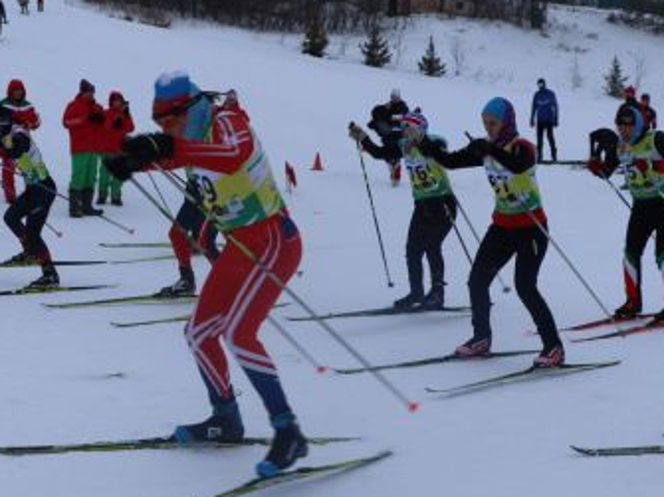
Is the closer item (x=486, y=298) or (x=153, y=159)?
(x=153, y=159)

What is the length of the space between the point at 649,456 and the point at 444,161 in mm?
2033

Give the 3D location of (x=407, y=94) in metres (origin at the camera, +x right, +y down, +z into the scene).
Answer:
(1.75, -3.63, 25.07)

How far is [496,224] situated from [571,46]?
33.7 meters

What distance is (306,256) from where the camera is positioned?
10850 millimetres

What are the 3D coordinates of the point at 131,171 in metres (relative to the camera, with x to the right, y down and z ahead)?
(-0.85, -0.33, 4.46)

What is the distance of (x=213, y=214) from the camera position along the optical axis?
15.5 ft

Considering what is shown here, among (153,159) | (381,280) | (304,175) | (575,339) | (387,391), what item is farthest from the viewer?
(304,175)

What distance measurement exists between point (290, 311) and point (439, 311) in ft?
3.74

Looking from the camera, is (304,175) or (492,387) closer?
(492,387)

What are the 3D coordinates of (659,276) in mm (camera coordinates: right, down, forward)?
(3000, 249, 10195)

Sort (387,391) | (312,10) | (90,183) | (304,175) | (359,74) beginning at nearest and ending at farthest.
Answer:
(387,391) → (90,183) → (304,175) → (359,74) → (312,10)

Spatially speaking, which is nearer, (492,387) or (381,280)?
(492,387)

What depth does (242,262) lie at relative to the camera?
4.56 m

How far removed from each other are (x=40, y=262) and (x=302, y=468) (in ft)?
16.0

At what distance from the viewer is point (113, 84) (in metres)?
22.8

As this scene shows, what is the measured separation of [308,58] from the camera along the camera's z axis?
29683 millimetres

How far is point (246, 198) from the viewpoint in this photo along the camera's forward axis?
4.63 metres

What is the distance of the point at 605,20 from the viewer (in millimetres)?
43477

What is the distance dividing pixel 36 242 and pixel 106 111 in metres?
4.18

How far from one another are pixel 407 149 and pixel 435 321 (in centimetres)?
130

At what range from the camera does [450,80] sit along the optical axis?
97.4 feet

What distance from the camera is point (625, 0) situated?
46.5m
